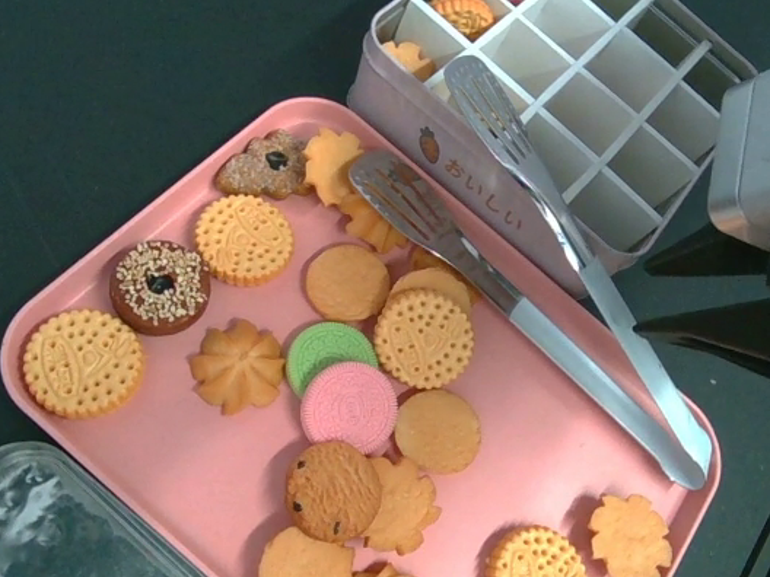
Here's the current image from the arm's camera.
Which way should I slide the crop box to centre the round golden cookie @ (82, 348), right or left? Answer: Left.
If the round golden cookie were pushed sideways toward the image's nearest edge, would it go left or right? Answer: Left.
